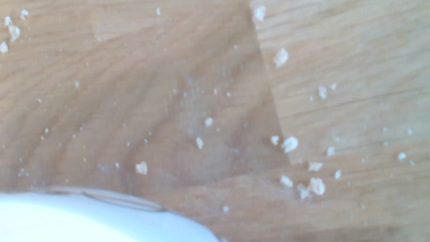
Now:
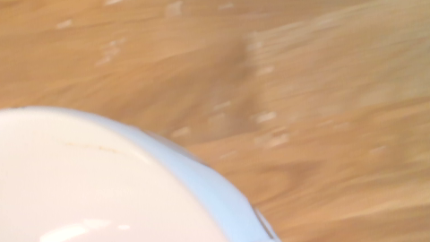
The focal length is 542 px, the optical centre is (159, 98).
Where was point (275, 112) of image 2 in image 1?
[300, 138]
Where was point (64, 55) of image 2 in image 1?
out of view
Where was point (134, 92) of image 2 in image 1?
[55, 103]
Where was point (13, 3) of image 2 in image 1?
out of view
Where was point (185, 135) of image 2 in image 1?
[142, 178]
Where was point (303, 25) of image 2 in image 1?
out of view
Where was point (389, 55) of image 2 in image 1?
out of view
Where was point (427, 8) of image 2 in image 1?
out of view
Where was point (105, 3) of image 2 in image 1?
out of view
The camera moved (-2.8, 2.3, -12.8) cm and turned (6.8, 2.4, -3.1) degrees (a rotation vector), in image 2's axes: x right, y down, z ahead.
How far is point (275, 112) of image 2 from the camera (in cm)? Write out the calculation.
Match in image 1: (300, 138)
Lens distortion: small
Without the rotation = (300, 138) rotated by (-6.8, -2.4, 3.1) degrees = (274, 210)
Shift in y = 210 − 112 = 98 px
Pixels from centre = 210 − 98 = 112 px
Depth = (focal length × move down − pixels from centre × move ahead) ÷ shift = (542 × 2.3 − 112 × (-12.8)) ÷ 98 = (1246.6 − (-1433.6)) ÷ 98 = 2680.2 ÷ 98 = 27.3 cm
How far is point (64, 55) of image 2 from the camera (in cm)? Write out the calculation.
Match in image 1: out of view, so can't triangulate
Estimated depth ≈ 31.5 cm
